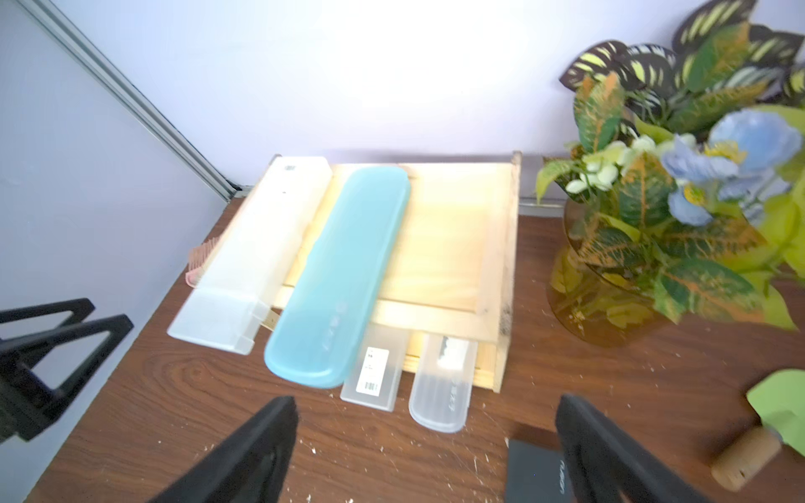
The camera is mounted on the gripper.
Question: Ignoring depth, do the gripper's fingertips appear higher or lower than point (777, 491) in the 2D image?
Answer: higher

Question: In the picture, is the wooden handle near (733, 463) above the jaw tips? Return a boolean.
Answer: false

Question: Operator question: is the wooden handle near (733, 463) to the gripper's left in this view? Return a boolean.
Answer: false

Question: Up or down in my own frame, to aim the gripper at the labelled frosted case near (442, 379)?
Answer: down

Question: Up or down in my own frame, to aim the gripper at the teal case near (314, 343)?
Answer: down

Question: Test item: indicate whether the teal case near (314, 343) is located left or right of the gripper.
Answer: left

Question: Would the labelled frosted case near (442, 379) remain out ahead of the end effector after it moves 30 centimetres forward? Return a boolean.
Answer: false

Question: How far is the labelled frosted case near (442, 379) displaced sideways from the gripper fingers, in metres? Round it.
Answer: 0.04 metres right

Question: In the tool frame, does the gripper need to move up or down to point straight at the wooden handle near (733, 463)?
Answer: down

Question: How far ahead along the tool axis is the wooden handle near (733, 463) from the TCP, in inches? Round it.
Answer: 4 inches

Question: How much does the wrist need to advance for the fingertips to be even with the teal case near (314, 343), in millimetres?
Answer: 107 millimetres

